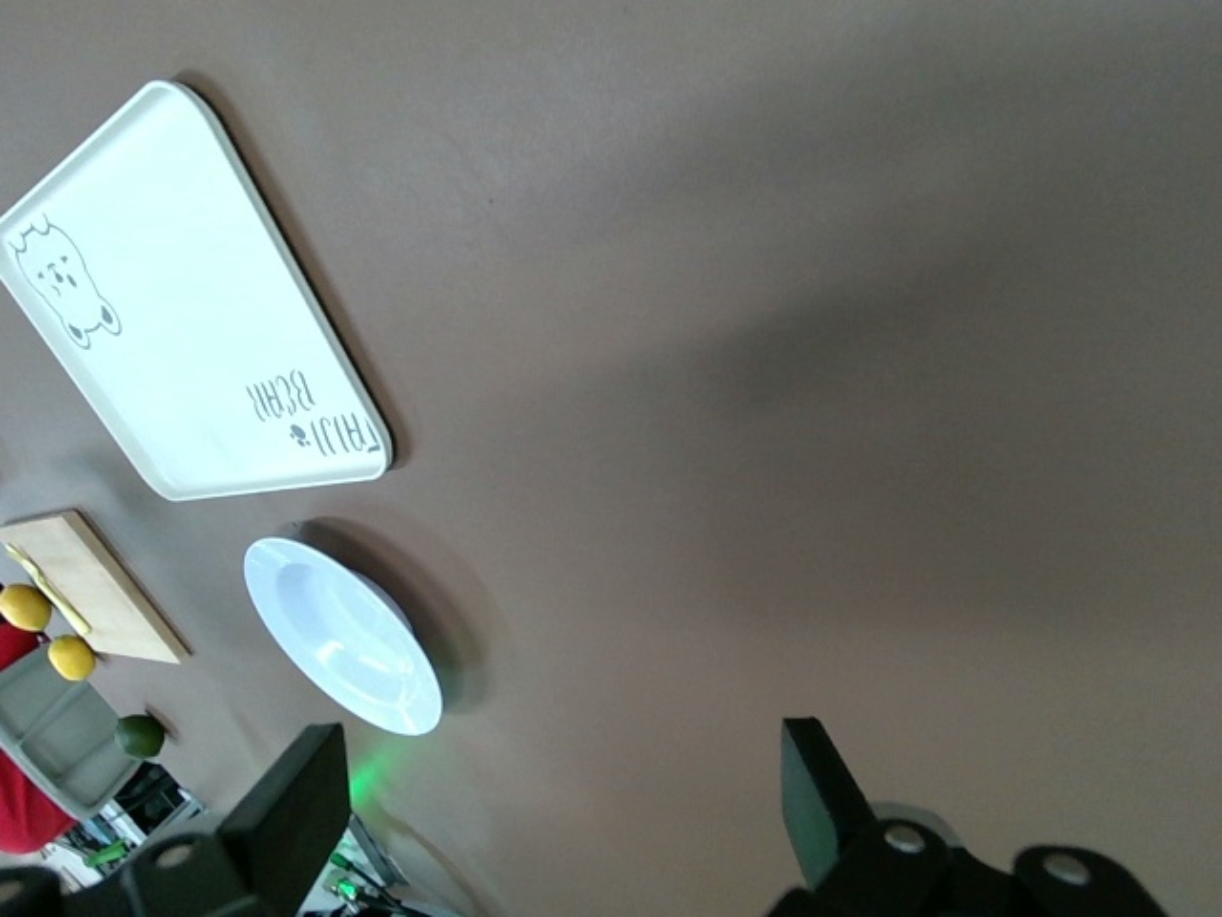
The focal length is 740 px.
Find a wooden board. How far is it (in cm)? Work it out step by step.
Pixel: (62, 543)
Endpoints: (35, 521), (154, 660)
Size in pixels = √((154 − 35)² + (660 − 521)²) = 183 px
True size ≈ 24.2 cm
Depth = focal length × true size ÷ size in pixels = 740 × 24.2 ÷ 183 = 97.9 cm
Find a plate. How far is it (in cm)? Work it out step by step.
Pixel: (333, 619)
Endpoints: (254, 543), (437, 725)
Size in pixels = √((437 − 254)² + (725 − 543)²) = 258 px
True size ≈ 21.6 cm
Depth = focal length × true size ÷ size in pixels = 740 × 21.6 ÷ 258 = 62.0 cm
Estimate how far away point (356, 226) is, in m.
0.413
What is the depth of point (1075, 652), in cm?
32.8
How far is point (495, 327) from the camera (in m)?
0.401
